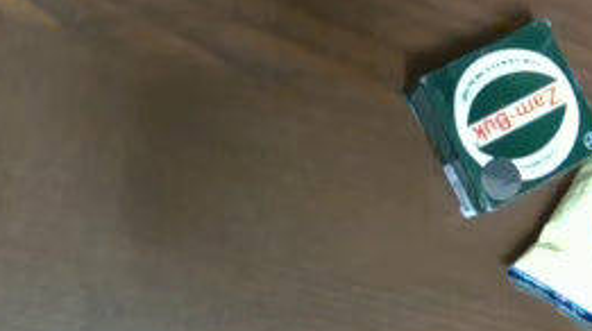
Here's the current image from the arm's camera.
Would swinging the camera right bring the teal packet located at (500, 103) closer to the middle of the image?
A. no
B. yes

B

After a left-right mirror of this image, would the teal packet located at (500, 103) sit in the left or right half?
A. right
B. left

B

